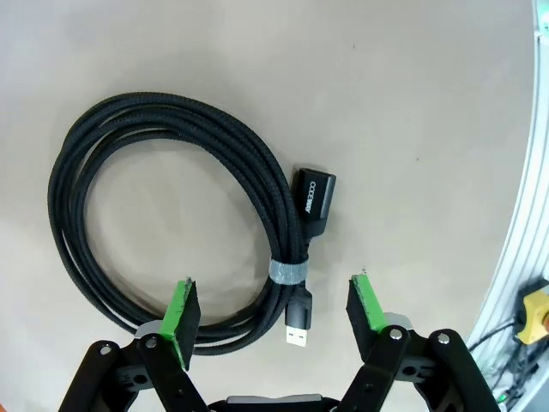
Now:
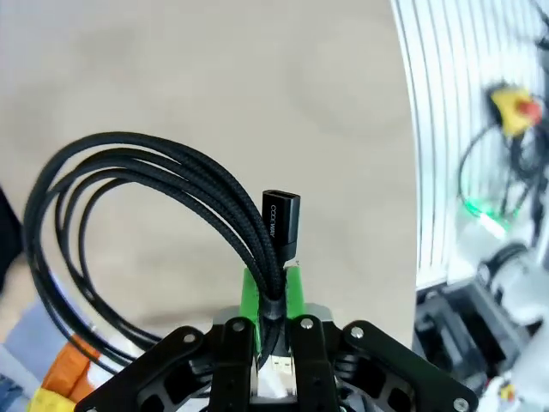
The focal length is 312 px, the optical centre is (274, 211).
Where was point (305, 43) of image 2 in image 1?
hidden
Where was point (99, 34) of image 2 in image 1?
[10, 166]
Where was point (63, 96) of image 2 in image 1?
out of view
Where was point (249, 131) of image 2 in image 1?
[222, 381]
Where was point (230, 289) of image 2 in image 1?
out of view
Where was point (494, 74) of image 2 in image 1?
[535, 272]
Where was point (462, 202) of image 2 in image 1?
hidden
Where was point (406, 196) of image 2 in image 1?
out of view
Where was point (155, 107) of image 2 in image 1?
[89, 313]
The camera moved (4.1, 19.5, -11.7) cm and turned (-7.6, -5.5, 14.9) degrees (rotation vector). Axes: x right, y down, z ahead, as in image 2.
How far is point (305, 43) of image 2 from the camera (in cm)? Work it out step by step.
Match in image 1: hidden, so can't triangulate
Estimated depth ≈ 29.9 cm
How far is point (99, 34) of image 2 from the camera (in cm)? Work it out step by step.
Match in image 1: (10, 166)
Lens distortion: too large to triangulate
Estimated depth ≈ 27.6 cm
